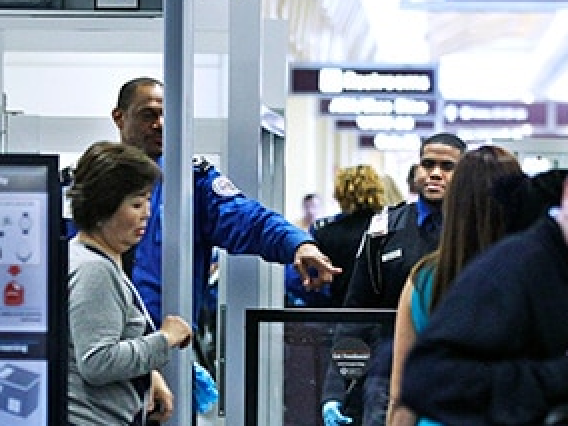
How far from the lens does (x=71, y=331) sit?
4734mm

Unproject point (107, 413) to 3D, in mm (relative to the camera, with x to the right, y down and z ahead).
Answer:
(-395, 448, 4817)

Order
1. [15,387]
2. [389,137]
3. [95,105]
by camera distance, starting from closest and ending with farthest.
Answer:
[15,387] < [95,105] < [389,137]

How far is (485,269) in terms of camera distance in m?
3.45

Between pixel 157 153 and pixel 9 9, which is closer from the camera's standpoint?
pixel 9 9

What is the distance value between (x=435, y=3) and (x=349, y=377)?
1472cm

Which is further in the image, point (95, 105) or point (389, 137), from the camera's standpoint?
point (389, 137)

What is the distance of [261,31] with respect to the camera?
21.3ft

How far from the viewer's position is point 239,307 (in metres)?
6.39

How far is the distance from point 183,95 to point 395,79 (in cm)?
1950

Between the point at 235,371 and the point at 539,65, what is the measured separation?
51.2 meters

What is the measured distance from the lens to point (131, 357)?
468 centimetres

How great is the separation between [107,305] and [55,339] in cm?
44

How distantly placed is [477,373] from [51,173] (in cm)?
126

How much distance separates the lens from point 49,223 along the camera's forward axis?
170 inches

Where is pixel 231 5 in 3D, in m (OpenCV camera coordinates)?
(-0.15, -0.61, 6.28)

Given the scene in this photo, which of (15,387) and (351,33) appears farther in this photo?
(351,33)

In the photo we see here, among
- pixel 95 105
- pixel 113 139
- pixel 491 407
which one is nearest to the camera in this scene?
pixel 491 407

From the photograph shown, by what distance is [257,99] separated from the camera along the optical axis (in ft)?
20.2

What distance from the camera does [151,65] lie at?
51.1 feet

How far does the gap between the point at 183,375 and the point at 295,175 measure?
78.8 feet

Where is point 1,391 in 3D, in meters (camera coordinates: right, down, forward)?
(-0.57, 0.36, 4.33)

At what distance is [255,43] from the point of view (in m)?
6.23
